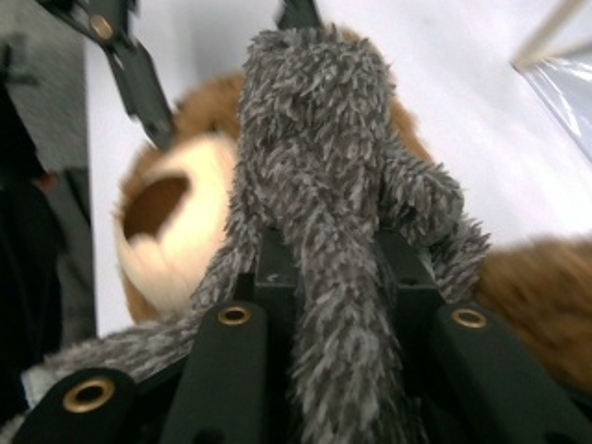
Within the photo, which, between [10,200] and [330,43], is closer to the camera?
[330,43]

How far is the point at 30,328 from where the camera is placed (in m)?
0.267

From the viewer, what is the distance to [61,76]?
1185 millimetres

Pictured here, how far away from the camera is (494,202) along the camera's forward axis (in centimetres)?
24.1

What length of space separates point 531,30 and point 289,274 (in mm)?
327

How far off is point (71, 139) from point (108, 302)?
1049 millimetres

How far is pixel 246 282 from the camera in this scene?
0.085 m

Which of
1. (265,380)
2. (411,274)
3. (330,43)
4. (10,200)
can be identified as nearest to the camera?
(265,380)

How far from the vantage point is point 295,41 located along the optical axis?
0.124m

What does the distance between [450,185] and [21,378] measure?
0.282m

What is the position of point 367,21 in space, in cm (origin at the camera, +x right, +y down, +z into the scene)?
(5.4, -15.4, 30.7)

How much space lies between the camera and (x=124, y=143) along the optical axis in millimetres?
256

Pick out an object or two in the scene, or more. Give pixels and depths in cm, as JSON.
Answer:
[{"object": "grey scarf", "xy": [317, 139], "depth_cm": 9.9}]

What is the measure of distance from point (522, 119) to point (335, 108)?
0.222m

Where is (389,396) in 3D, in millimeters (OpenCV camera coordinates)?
(16, 29, 67)

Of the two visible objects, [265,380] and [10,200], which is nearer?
[265,380]

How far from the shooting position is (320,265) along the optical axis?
7.9 centimetres

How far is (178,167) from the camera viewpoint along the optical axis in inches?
5.59
